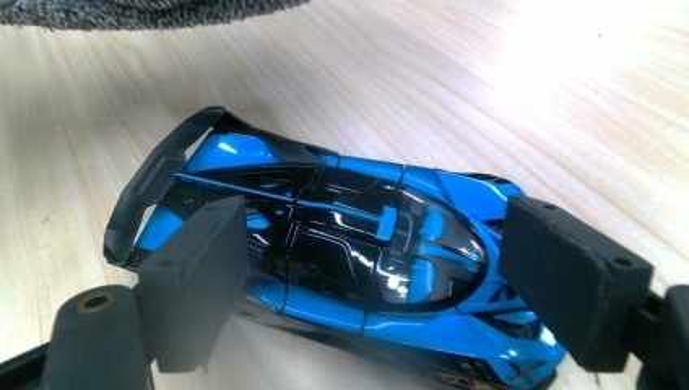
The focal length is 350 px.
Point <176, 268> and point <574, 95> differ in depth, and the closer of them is point <176, 268>.
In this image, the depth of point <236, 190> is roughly 12.0 cm.
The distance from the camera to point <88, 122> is 19.0 cm.
